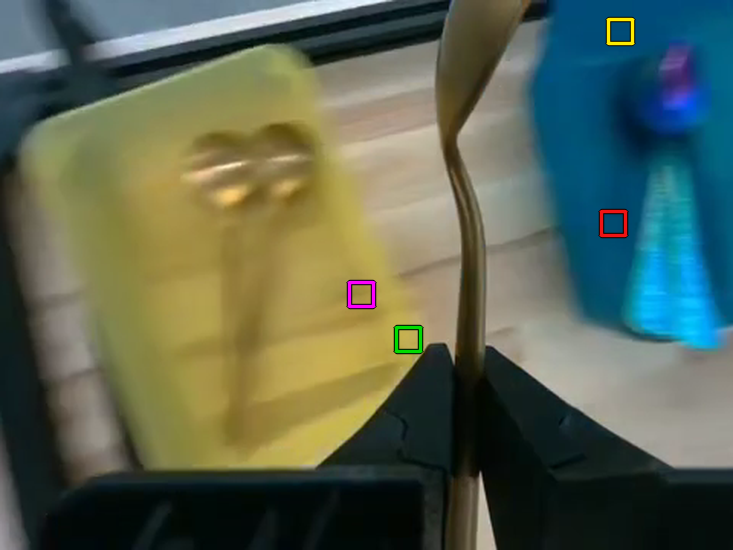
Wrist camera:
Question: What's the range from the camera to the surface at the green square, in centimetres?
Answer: 28.8cm

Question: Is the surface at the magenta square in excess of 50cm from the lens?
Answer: Nope

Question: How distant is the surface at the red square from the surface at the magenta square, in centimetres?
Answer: 16.3cm

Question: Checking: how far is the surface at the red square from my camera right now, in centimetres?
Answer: 29.6cm

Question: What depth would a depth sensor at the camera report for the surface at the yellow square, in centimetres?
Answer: 28.2cm

